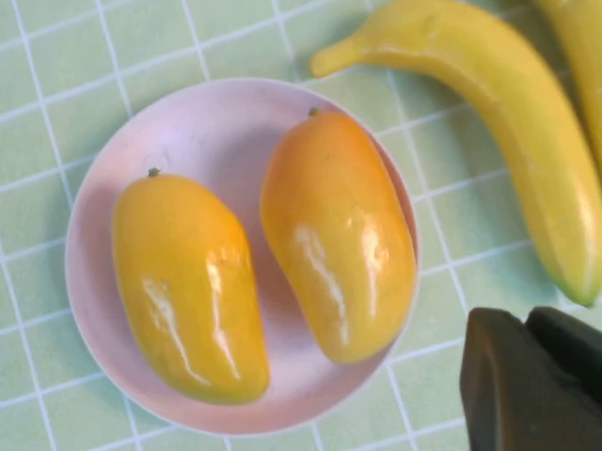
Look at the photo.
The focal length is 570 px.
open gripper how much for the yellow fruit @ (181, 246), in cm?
I'd put it at 6.4 centimeters.
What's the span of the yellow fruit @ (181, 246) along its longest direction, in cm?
Probably 10.8 centimeters.
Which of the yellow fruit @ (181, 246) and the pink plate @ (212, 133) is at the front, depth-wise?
The yellow fruit is in front.
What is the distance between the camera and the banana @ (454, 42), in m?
Looks like 0.272 meters.
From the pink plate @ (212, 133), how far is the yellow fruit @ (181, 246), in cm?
Best guess: 8.8 centimeters.
